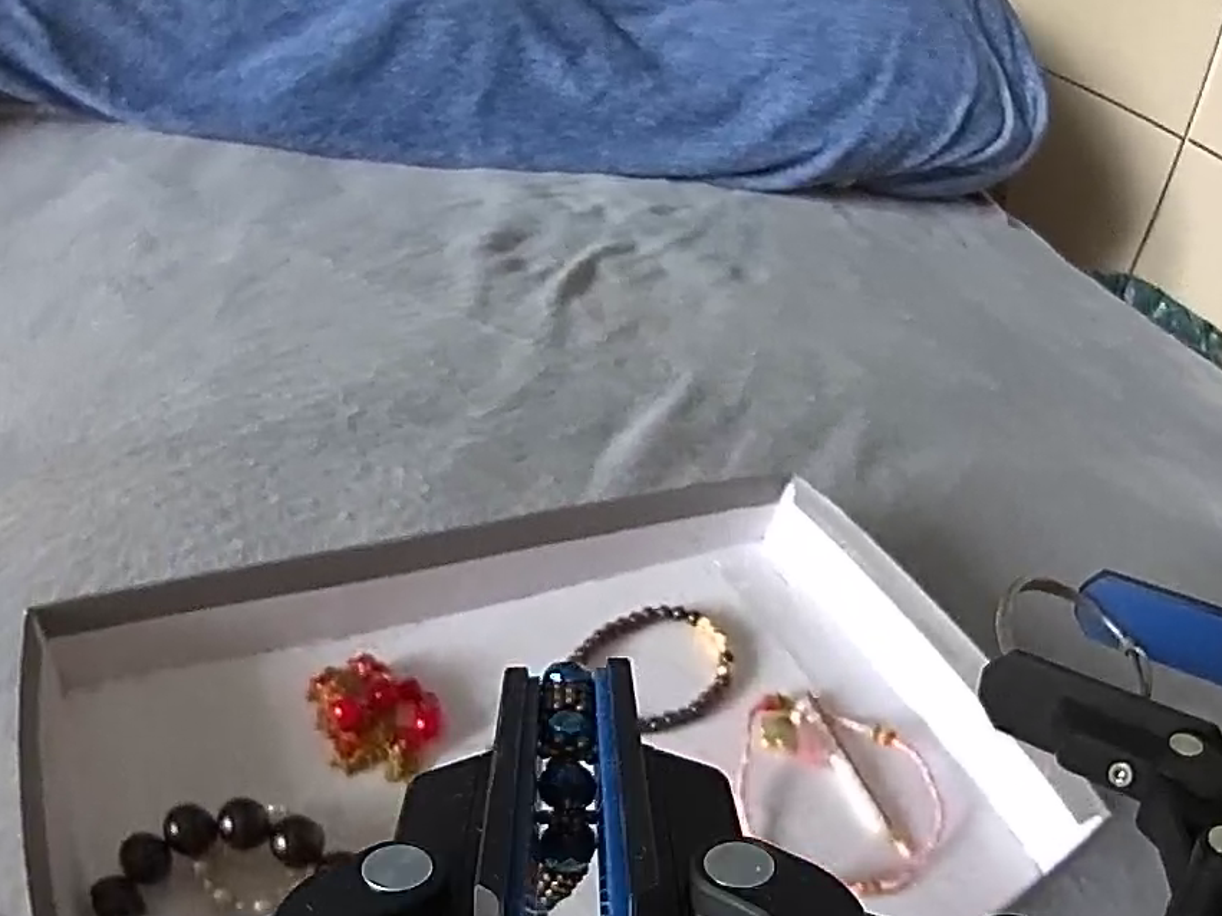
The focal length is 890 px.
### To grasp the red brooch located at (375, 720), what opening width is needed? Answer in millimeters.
It's about 41mm across.

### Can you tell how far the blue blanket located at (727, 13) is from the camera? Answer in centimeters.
The depth is 84.3cm.

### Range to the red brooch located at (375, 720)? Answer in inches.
Somewhere near 10.2in.

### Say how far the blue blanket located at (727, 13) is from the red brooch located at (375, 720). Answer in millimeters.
Estimated: 847mm.

